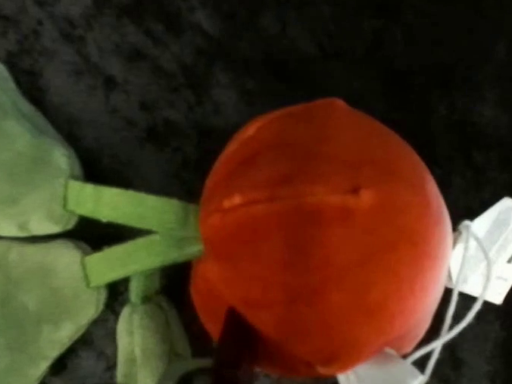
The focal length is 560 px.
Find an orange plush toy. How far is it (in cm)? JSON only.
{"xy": [326, 228], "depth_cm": 13.6}
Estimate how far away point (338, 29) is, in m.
0.187
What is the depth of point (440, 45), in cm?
18.6
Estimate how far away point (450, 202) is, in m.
0.197
